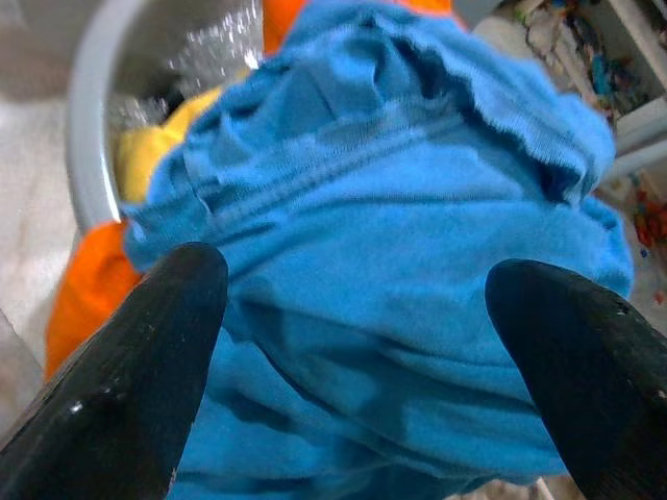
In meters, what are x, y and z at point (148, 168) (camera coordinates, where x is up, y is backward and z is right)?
(0.037, -0.191, -0.086)

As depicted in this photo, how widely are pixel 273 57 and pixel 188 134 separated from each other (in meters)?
0.049

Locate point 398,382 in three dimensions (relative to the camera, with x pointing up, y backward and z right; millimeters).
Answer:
(-45, -140, 21)

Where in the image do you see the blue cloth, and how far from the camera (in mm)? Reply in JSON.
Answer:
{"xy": [396, 282], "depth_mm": 142}

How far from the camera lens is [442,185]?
15.5 cm

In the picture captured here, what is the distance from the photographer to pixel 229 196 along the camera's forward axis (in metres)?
0.146

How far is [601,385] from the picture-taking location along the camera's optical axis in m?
0.066

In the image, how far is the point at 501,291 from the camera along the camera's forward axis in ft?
0.333

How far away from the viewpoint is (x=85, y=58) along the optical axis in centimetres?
18.2

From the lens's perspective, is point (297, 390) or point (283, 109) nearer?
point (297, 390)

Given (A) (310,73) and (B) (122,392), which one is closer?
(B) (122,392)

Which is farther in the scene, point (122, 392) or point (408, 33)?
point (408, 33)

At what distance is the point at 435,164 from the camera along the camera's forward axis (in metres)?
0.157

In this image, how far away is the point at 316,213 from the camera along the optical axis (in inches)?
5.80

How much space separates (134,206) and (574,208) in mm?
173

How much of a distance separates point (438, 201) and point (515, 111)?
1.96 inches

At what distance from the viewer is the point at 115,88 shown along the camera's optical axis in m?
0.191

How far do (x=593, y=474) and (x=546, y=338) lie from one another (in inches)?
0.94
